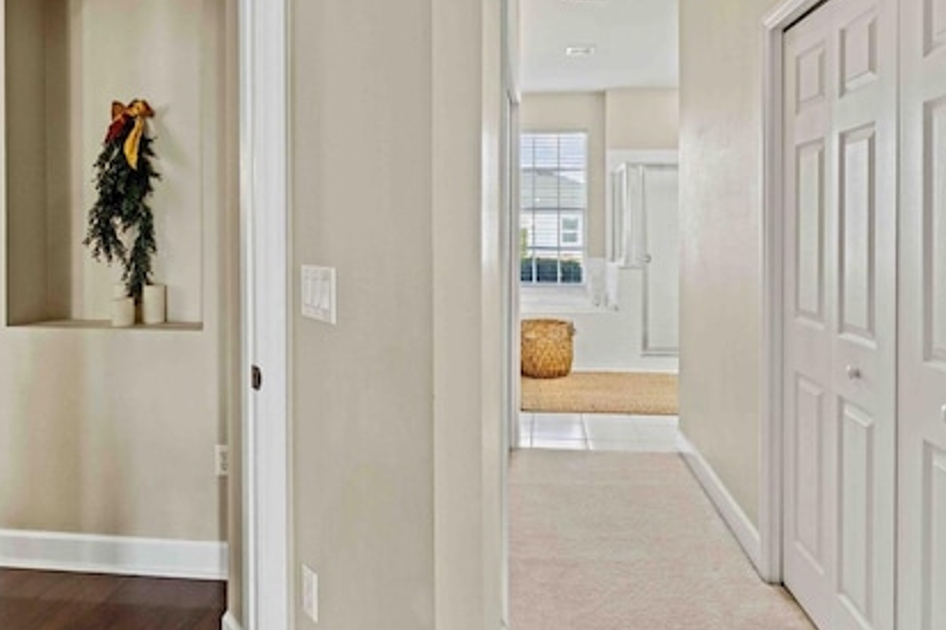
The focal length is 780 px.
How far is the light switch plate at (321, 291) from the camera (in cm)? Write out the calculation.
Endpoints: (318, 265), (318, 321)
True size ≈ 12.7 cm
Size in the image = 321 − 265 = 56 px
Distance = focal length × true size ÷ size in the image = 780 × 12.7 ÷ 56 = 176.9 cm
